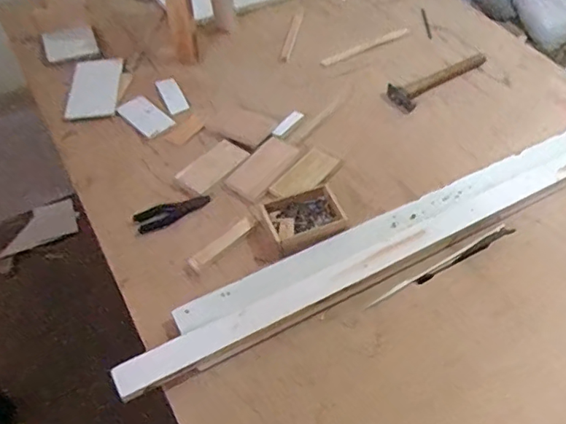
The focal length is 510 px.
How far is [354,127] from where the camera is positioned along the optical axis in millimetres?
1131

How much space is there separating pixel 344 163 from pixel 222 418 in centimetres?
56.8

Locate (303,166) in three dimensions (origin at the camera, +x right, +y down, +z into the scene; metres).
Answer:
(0.044, -0.092, 1.055)

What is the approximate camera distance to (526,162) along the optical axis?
1.025m

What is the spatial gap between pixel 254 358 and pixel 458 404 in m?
0.331

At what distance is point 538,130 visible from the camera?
113.5cm

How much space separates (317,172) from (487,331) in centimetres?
45.5

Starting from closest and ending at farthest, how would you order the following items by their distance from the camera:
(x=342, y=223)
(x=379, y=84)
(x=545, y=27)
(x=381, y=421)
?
(x=381, y=421) → (x=342, y=223) → (x=379, y=84) → (x=545, y=27)

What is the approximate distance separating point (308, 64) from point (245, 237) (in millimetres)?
527

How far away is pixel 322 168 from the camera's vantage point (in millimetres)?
1052

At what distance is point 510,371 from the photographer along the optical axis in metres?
0.764

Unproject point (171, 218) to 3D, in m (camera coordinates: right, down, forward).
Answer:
(-0.218, 0.016, 1.027)

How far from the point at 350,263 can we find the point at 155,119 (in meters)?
0.603

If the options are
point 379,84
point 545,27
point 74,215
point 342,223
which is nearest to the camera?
point 342,223

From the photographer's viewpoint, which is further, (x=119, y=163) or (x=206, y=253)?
(x=119, y=163)

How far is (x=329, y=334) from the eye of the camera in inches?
32.34

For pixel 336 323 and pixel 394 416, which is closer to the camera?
pixel 394 416

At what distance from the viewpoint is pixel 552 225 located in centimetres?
94.2

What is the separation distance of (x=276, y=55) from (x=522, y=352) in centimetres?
87.4

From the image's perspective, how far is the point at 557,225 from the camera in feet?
3.093

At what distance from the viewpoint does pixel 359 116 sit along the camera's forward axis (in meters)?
1.155

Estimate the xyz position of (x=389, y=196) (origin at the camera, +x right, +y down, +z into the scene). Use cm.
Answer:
(21.6, -3.1, 101.9)

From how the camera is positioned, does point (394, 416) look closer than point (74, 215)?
Yes
